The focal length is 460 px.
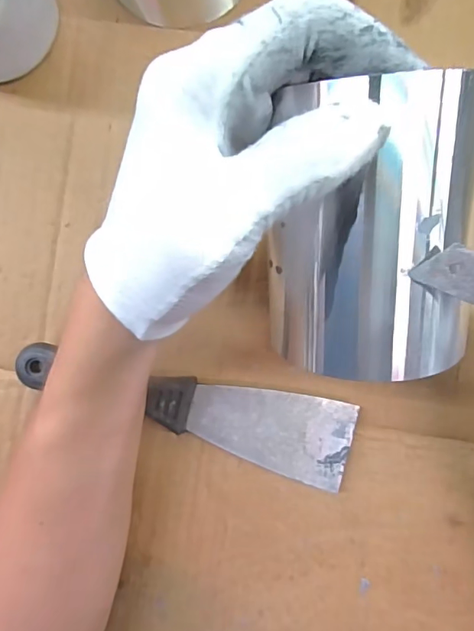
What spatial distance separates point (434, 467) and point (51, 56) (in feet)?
1.065

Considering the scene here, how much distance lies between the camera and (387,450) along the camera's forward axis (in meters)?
0.266

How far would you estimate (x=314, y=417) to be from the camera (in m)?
0.258

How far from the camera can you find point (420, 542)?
0.860ft

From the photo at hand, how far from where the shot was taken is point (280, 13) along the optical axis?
0.443 feet

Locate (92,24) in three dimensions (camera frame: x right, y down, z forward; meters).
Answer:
(-0.085, -0.171, 0.273)

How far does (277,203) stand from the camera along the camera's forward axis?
0.433 ft

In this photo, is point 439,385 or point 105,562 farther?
point 439,385

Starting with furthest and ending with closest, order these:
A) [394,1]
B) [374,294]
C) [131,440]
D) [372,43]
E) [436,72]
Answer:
[394,1] → [131,440] → [374,294] → [436,72] → [372,43]

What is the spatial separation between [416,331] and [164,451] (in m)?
0.157

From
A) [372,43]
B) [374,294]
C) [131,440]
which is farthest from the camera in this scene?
[131,440]

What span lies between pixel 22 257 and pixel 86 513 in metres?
0.150

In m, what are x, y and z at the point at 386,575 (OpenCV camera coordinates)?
(0.085, 0.148, 0.264)

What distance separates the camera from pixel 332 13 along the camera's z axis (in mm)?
133

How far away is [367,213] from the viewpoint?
0.180 metres

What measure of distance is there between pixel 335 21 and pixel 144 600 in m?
0.301

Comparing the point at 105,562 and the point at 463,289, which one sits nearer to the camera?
the point at 463,289

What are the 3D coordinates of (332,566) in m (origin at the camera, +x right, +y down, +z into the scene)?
(0.055, 0.144, 0.266)

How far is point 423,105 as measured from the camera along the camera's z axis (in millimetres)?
163

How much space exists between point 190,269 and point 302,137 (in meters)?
0.050

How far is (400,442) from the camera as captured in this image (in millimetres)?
265

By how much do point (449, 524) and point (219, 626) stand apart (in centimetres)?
14.6

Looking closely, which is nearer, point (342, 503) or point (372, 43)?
point (372, 43)
